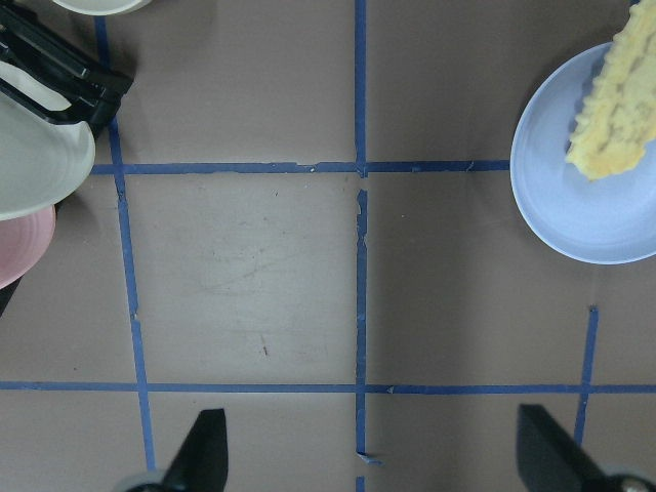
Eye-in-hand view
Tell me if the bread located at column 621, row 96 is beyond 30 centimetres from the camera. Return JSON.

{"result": true}

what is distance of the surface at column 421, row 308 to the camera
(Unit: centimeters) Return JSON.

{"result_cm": 50.0}

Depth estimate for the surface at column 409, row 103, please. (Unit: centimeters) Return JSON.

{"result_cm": 45.0}

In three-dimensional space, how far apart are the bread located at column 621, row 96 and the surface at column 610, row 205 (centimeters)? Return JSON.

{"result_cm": 10.4}

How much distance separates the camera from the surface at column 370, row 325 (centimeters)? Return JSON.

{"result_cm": 50.7}

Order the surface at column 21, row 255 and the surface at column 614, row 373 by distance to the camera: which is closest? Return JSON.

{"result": "surface at column 21, row 255"}

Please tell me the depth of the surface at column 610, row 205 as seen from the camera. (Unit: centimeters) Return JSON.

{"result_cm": 46.3}

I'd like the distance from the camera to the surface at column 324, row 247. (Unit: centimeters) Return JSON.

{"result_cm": 48.8}

